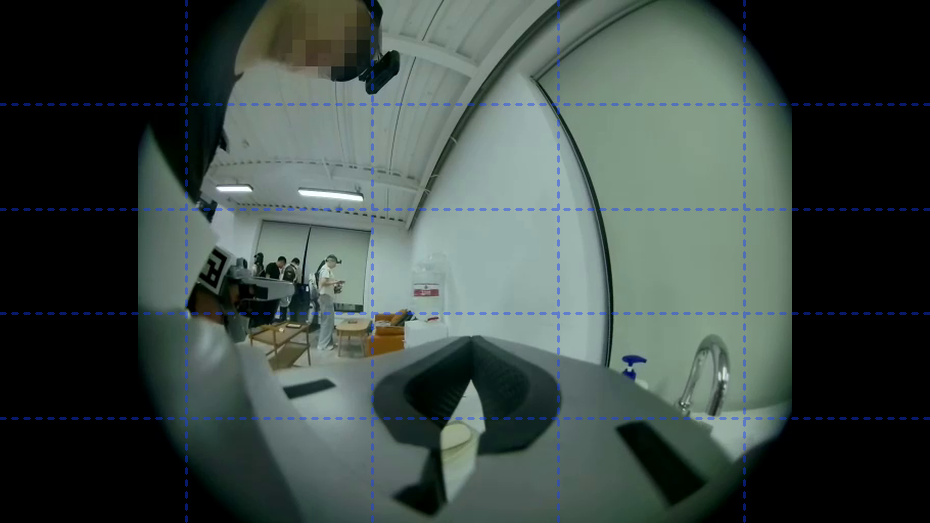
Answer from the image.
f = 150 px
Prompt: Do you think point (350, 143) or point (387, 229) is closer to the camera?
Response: Point (350, 143)

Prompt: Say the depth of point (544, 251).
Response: ~0.49 metres

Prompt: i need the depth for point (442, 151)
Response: ~1.77 metres

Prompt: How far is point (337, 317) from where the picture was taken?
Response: ~3.26 metres

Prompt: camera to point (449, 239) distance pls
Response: ~1.34 metres

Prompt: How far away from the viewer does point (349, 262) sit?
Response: ~3.54 metres

